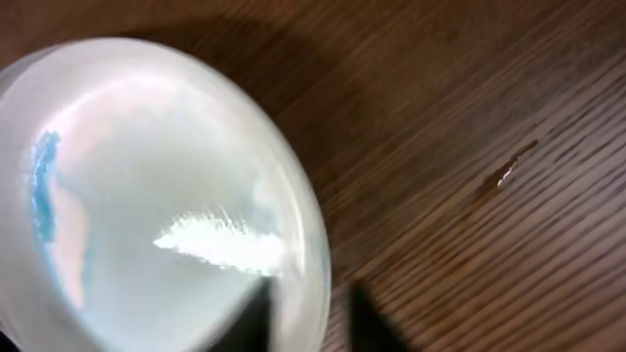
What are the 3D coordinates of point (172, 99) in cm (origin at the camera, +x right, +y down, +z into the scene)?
(-6.6, -3.6, 15.3)

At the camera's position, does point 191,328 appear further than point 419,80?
Yes

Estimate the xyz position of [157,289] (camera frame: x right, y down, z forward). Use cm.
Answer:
(-8.5, 6.4, 17.6)

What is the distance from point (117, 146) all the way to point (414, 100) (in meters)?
0.151

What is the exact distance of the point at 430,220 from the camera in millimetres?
162

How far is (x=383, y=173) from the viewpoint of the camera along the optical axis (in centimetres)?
16.0

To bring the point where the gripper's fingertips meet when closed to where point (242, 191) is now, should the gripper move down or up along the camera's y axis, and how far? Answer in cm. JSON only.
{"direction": "up", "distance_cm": 2.7}

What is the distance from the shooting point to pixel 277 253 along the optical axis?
166 mm

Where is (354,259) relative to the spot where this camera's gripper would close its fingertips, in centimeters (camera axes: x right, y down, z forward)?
(2.4, 1.0, 7.4)

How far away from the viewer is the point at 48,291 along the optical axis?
0.594ft

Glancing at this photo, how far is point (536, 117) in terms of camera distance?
0.149m

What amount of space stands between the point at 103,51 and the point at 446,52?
0.161 m

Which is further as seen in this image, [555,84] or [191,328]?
[191,328]

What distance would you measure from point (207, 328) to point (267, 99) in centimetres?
12.9

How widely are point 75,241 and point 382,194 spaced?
0.171m

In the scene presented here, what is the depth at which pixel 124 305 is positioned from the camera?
17.8cm

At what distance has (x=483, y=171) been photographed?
155mm

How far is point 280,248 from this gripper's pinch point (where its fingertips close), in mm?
72

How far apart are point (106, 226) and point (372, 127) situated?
6.00 inches

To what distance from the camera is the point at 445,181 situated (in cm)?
15.8

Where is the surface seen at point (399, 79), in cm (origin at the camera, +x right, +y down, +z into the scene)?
(4.3, -4.6, 15.2)

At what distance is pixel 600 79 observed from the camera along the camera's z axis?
0.144m

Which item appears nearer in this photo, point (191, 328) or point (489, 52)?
point (489, 52)

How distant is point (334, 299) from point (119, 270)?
121 millimetres

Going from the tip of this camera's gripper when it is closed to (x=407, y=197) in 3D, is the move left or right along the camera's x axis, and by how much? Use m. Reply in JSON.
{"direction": "right", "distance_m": 0.049}
